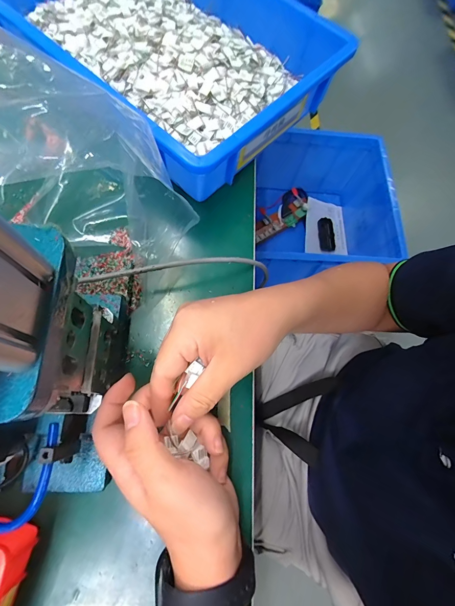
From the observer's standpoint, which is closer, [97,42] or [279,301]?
[279,301]

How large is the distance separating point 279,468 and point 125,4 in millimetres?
735

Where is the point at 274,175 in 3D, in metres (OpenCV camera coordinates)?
(0.154, -0.416, 0.962)

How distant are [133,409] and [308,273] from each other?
23.68 inches

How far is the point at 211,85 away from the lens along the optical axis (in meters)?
0.37

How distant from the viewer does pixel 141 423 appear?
19.3cm

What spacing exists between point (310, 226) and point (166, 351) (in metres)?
0.86

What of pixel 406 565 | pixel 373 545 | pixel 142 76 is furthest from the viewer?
pixel 142 76

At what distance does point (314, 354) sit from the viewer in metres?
0.49

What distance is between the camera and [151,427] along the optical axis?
0.633ft

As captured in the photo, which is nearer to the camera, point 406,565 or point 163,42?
point 406,565

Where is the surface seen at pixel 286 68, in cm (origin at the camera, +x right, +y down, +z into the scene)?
(8.6, -34.4, 43.1)

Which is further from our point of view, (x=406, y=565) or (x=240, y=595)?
(x=406, y=565)

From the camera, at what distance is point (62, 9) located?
424mm

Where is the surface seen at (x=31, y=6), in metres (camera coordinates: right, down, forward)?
(-0.279, -0.423, 0.421)

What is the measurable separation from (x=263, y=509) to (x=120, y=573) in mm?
246

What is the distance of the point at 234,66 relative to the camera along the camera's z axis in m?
0.39

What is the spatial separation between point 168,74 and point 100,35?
15.2 centimetres

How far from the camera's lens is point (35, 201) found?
0.33 metres

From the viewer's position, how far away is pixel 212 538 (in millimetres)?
190

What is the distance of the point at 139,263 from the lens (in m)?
0.33

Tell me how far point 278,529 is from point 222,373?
356 millimetres

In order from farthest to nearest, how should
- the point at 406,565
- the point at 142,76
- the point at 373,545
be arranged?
the point at 142,76, the point at 373,545, the point at 406,565
